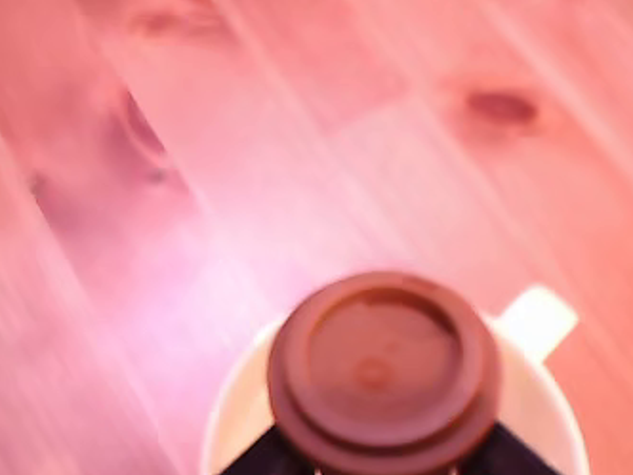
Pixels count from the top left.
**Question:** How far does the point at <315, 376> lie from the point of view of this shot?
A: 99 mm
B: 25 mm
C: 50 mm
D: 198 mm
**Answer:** A

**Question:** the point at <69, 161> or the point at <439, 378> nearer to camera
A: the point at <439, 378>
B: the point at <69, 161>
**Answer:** A

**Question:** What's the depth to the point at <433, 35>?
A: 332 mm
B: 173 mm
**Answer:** A

